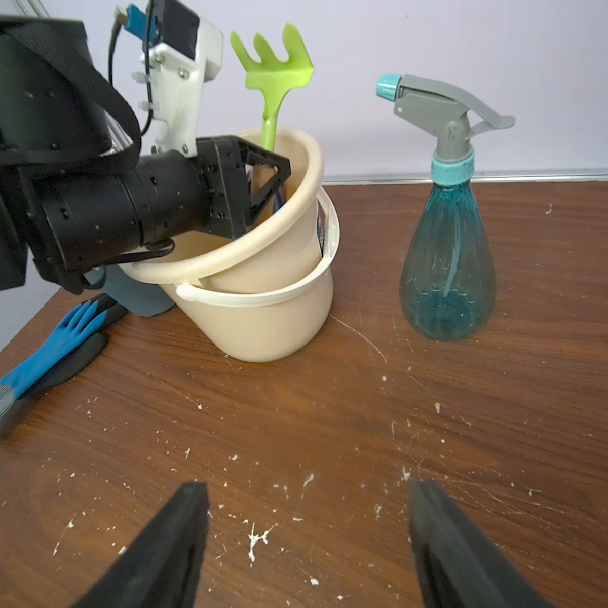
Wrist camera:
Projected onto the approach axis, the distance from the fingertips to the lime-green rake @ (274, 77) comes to 287 millimeters.
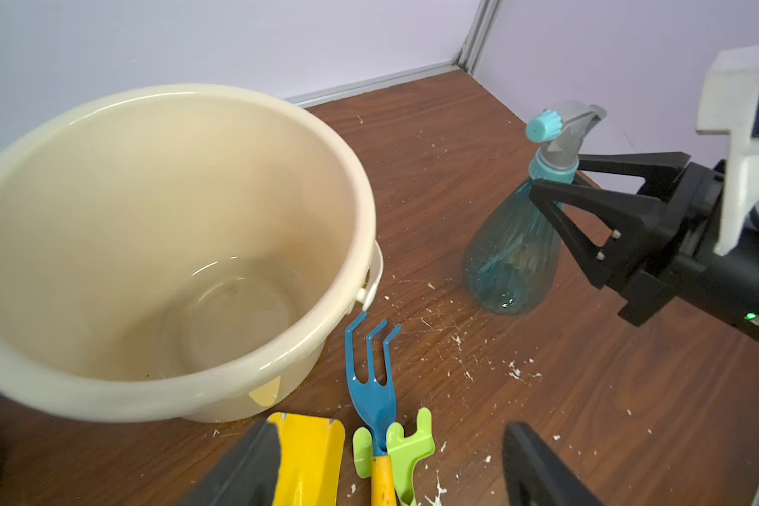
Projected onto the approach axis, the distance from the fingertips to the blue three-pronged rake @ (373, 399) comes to 144 millimeters.
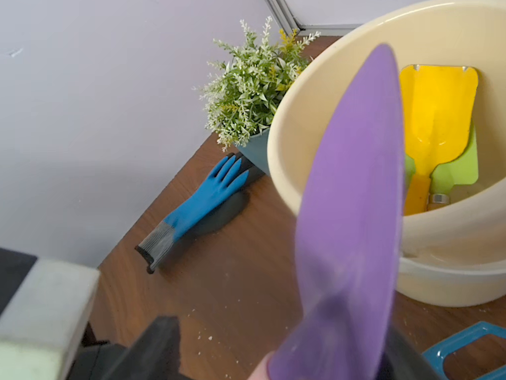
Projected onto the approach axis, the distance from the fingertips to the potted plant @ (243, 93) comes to 321 millimeters.
